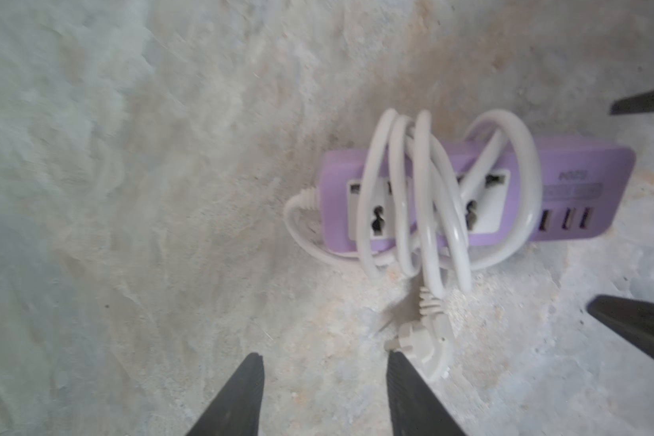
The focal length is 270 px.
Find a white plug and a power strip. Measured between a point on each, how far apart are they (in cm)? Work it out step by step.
White plug: at (424, 340), depth ≈ 18.1 cm
Power strip: at (588, 167), depth ≈ 12.7 cm
Difference in the image plane ≈ 11.9 cm
Depth difference = 18.1 − 12.7 = 5.4 cm
Total distance = √(difference in the image plane² + depth difference²) = √(11.9² + 5.4²) = 13.1 cm
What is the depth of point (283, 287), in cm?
20.4
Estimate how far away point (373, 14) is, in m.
0.189
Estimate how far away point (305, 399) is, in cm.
20.4
